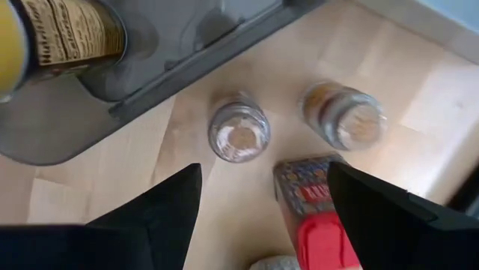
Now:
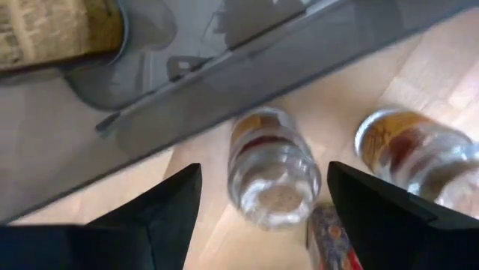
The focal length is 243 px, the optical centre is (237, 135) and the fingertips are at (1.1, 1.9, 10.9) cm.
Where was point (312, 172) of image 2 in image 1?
[263, 121]
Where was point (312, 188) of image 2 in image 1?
[263, 131]
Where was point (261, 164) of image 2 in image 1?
[228, 117]
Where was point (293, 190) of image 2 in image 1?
[250, 131]
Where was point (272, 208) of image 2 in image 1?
[238, 144]
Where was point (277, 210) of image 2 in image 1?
[241, 146]
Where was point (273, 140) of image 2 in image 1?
[235, 103]
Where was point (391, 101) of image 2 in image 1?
[320, 77]
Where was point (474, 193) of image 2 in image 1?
[361, 123]
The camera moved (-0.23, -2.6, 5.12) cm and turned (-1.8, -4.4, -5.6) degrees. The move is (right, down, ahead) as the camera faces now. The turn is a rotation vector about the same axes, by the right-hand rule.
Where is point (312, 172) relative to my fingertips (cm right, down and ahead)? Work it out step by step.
Match in image 1: (263, 121)
Lens distortion: small
With the camera's turn undone = (263, 121) rotated by (1.8, 4.4, 5.6) degrees = (284, 117)
Parallax in y = 117 - 172 = -55 px
Pixels from centre = 117 - 135 = -18 px
Depth = (focal length * move down - pixels from centre * move ahead) / parallax = (243 * (-2.6) - (-18) * 5.12) / (-55) = (-631.8 - (-92.16)) / (-55) = -539.64 / (-55) = 9.8 cm
Right of the camera = (x - centre x) * depth / focal length = (312 - 237) * 9.8 / 243 = 3.0 cm
Down from the camera = (y - centre y) * depth / focal length = (172 - 135) * 9.8 / 243 = 1.5 cm
From the fingertips = (right, down, depth) - fingertips = (3.0, 1.5, 9.8) - (1.1, 1.9, 10.9) = (1.9, -0.4, -1.1) cm
Would closing now pinch that exact spot? yes
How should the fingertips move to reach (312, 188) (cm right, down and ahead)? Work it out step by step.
Match in image 1: (263, 131)
Lens distortion: small
With the camera's turn undone = (263, 131) rotated by (1.8, 4.4, 5.6) degrees = (283, 127)
Parallax in y = 127 - 188 = -61 px
Pixels from centre = 127 - 135 = -8 px
Depth = (focal length * move down - pixels from centre * move ahead) / parallax = (243 * (-2.6) - (-8) * 5.12) / (-61) = (-631.8 - (-40.96)) / (-61) = -590.84 / (-61) = 9.7 cm
Right of the camera = (x - centre x) * depth / focal length = (312 - 237) * 9.7 / 243 = 3.0 cm
Down from the camera = (y - centre y) * depth / focal length = (188 - 135) * 9.7 / 243 = 2.1 cm
From the fingertips = (right, down, depth) - fingertips = (3.0, 2.1, 9.7) - (1.1, 1.9, 10.9) = (1.9, 0.2, -1.2) cm
Would closing now pinch that exact spot? yes
